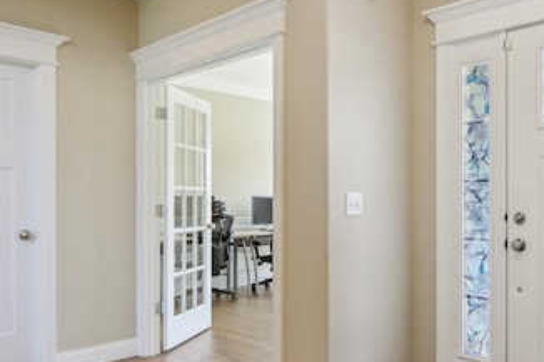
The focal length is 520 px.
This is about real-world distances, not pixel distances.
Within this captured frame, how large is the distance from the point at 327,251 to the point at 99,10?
2.61 metres

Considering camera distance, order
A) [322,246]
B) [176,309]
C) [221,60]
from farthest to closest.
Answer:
[176,309] > [221,60] > [322,246]

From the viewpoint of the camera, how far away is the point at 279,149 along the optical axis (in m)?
2.85

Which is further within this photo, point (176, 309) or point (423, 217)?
point (176, 309)

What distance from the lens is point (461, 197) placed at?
2748 millimetres

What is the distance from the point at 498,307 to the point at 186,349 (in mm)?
2519

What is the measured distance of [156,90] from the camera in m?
4.13

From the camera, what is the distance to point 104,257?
4.04 meters

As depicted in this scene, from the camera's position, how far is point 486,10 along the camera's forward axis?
2.59 m

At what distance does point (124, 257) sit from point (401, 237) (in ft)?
7.12

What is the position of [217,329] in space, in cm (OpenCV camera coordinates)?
(-45, 132, 477)

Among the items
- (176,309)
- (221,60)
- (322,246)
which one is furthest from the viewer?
(176,309)

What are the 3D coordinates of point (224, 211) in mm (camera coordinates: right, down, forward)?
(-537, 375, 6653)

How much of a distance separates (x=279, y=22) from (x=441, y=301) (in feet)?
5.83

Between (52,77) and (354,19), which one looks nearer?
(354,19)

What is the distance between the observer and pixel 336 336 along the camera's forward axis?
2.61 metres

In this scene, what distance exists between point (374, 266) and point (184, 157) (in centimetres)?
218

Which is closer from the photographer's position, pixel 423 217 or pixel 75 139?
pixel 423 217

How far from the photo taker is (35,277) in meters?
3.81

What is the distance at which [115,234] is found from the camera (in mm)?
4097

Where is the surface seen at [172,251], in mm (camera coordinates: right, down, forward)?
(-725, 542, 4221)

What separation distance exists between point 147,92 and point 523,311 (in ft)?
9.96

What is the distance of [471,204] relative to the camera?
2718mm
